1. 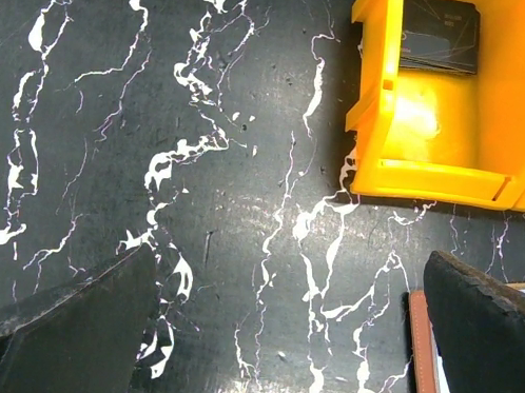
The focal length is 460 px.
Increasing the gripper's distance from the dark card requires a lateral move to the left.
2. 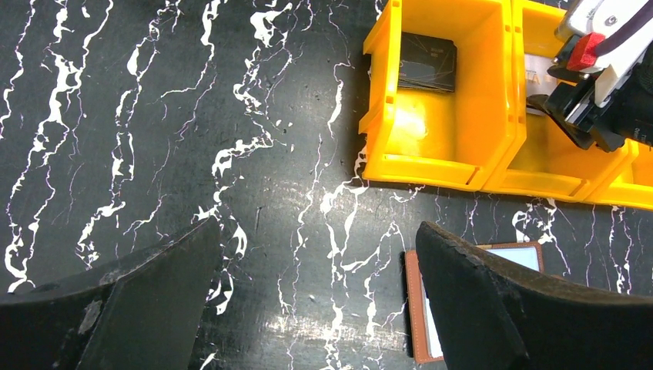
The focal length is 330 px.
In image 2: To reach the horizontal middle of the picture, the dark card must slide left.
